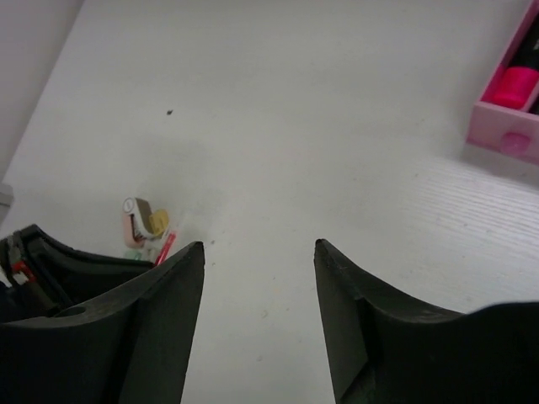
(1) How far are the fingers' ends from the pink bin at pixel (x=505, y=126)? Tell me briefly.
Solution: Roughly 22.7 centimetres.
